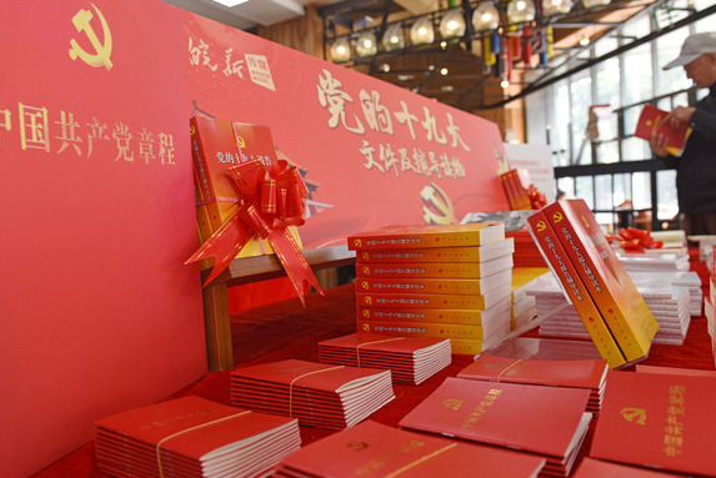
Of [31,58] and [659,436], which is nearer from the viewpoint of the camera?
[659,436]

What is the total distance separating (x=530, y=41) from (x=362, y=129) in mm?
7411

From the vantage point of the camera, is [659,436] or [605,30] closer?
[659,436]

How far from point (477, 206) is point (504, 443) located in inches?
93.4

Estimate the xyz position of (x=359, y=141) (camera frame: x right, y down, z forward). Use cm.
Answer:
(1, -36, 185)

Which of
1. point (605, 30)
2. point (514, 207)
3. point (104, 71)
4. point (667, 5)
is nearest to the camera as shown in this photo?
point (104, 71)

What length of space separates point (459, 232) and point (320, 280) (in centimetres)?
339

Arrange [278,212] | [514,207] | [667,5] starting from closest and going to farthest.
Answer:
[278,212] → [514,207] → [667,5]

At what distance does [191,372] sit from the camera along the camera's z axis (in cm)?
103

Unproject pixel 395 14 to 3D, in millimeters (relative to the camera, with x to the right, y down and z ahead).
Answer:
(643, -3823, 8460)

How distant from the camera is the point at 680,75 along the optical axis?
373 inches

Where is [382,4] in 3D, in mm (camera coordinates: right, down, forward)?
(335, -3106, 6586)

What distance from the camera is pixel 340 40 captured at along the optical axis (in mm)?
6513

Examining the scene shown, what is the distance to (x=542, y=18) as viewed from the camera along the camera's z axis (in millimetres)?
6443

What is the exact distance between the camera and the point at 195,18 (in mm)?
1273

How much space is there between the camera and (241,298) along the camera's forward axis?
2565 millimetres

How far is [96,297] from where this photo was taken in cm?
82

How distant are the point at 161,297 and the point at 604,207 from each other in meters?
12.2

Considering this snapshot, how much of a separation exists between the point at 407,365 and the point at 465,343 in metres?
0.22

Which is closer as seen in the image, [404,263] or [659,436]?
[659,436]

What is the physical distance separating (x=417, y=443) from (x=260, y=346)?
2.89ft

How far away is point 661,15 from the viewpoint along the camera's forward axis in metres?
7.13

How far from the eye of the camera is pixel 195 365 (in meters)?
1.04
